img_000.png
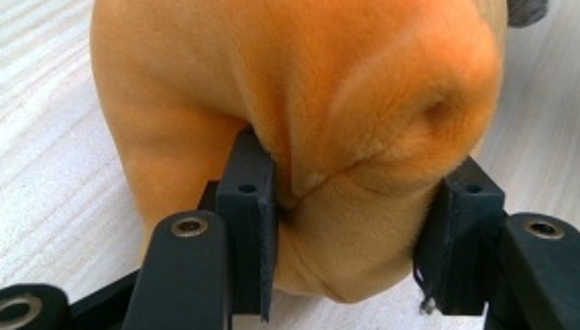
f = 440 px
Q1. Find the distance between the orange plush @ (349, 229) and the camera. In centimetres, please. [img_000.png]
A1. 9

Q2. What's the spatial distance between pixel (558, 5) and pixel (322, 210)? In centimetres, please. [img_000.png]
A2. 29

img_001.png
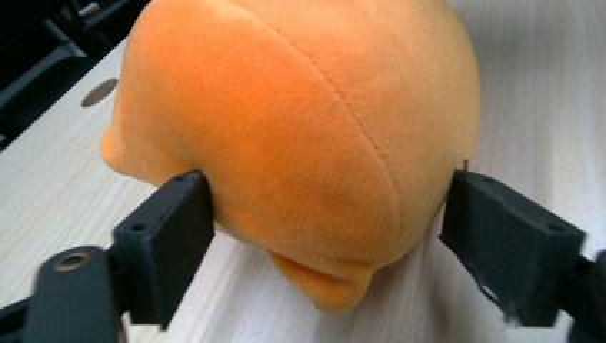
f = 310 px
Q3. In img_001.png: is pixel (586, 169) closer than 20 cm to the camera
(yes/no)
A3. Yes.

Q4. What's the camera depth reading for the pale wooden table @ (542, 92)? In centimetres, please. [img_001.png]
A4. 15

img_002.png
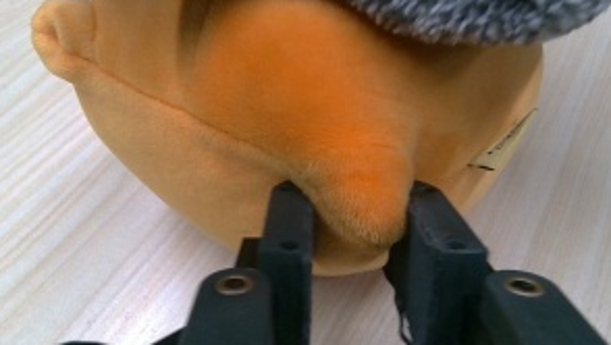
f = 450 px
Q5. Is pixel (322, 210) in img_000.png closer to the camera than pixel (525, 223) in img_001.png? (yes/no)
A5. No.

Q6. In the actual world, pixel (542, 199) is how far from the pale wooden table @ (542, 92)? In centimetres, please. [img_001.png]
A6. 6

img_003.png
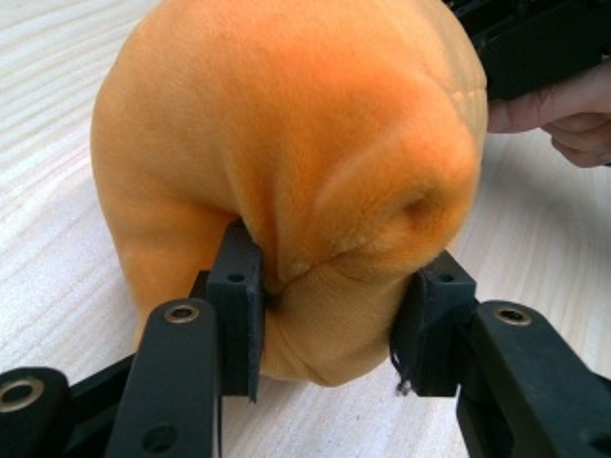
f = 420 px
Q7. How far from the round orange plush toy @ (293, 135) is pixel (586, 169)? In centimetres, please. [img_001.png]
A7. 13

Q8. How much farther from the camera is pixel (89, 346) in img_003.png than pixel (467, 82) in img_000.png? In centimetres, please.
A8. 7

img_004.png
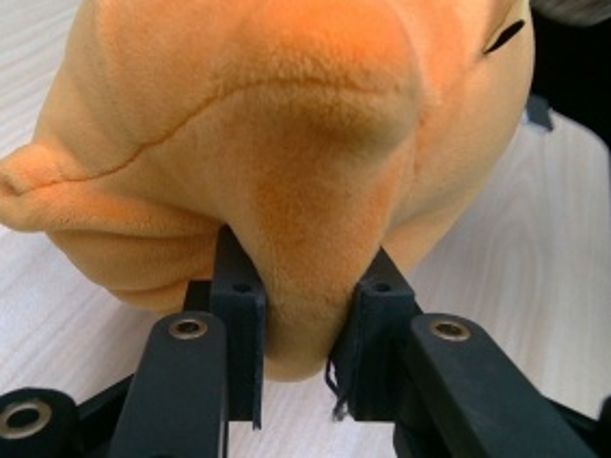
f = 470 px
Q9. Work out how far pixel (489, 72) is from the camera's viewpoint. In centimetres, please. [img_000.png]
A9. 6

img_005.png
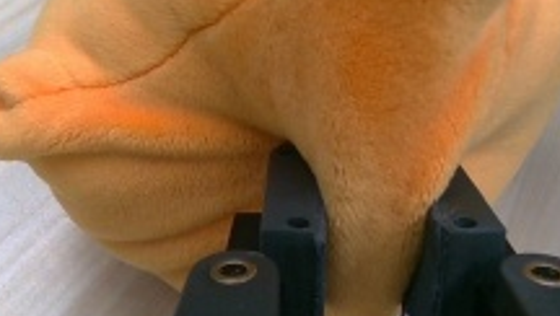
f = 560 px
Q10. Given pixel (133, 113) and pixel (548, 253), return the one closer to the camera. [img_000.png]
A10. pixel (548, 253)

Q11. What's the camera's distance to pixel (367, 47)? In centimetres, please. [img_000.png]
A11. 7

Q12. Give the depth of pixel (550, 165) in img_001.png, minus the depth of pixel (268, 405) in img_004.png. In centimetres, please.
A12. -5

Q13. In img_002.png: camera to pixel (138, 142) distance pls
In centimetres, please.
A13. 11

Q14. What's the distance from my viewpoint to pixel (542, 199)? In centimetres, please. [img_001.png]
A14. 12

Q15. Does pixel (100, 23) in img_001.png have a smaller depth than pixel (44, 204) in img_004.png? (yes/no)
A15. No.

